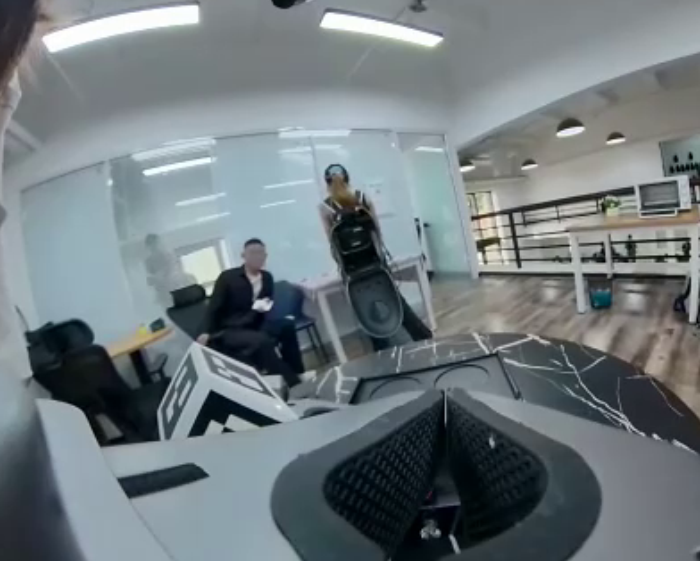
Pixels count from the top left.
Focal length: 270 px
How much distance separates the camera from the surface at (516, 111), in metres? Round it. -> Seen from the camera, the surface at (516, 111) lies at a depth of 2.49 m.
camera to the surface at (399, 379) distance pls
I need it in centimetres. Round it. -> The surface at (399, 379) is at a depth of 43 cm.
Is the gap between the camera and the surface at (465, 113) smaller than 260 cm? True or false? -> False
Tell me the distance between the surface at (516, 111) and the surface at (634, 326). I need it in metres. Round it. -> Going straight from the surface at (516, 111) to the surface at (634, 326) covers 2.80 m.
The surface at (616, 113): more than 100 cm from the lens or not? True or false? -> True
